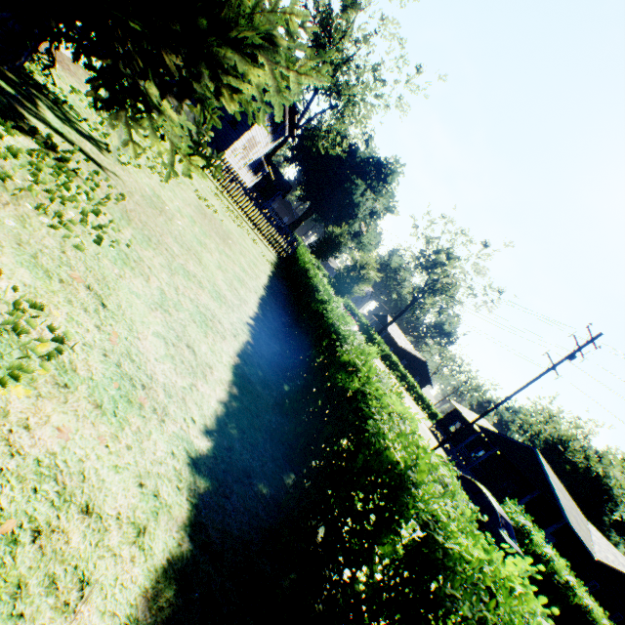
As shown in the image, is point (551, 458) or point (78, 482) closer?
point (78, 482)

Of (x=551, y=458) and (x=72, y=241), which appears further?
(x=551, y=458)

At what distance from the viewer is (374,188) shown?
64625mm

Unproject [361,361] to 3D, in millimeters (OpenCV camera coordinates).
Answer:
(787, 787, 4988)

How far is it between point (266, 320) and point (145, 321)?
4844mm

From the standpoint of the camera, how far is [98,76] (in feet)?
18.2

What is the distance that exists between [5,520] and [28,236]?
2.71 meters

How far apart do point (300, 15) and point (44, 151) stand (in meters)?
4.05

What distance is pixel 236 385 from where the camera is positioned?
4.76m

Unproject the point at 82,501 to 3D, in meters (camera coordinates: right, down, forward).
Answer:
(-1.47, 1.21, 2.00)

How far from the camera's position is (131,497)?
2.28 m

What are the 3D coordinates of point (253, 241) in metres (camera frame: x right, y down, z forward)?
(-3.29, -3.94, 17.41)

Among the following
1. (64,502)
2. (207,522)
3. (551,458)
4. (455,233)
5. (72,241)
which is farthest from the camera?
(551,458)

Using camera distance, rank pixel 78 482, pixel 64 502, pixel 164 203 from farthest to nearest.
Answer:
pixel 164 203, pixel 78 482, pixel 64 502

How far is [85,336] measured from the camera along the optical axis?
115 inches

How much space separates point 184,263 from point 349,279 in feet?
51.4

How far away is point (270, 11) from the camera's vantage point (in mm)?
4359

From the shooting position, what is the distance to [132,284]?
4.19 meters

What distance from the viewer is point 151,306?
4238 mm

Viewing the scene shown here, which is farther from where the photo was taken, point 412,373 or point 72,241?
point 412,373

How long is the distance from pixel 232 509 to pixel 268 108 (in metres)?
6.31

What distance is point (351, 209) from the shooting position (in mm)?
60219

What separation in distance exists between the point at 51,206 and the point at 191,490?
3740mm
